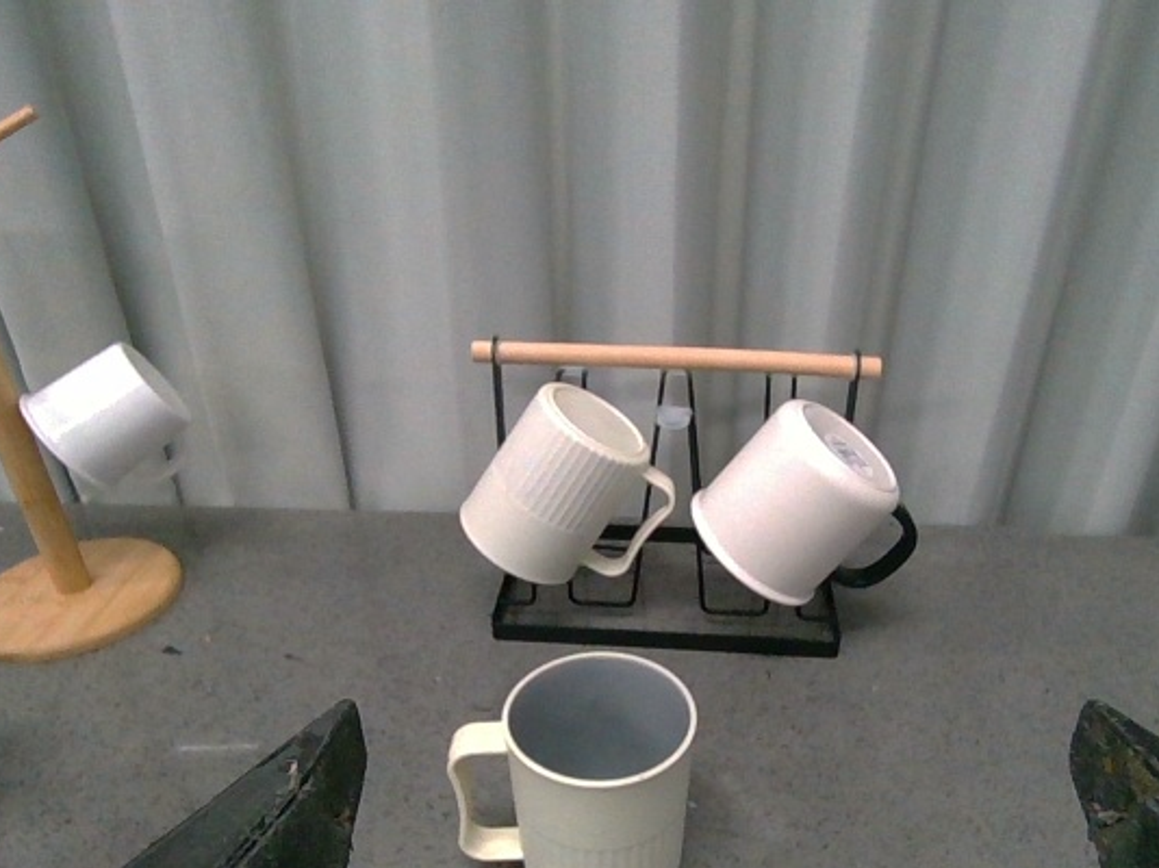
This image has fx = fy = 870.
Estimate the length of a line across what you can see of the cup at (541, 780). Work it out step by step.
Real size ≈ 10.4 cm
Opposite edges: (450, 770), (687, 797)
Size in the image = √((687 − 450)² + (797 − 770)²) = 239 px
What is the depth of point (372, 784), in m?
0.461
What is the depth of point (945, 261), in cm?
62.9
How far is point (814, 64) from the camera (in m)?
0.558
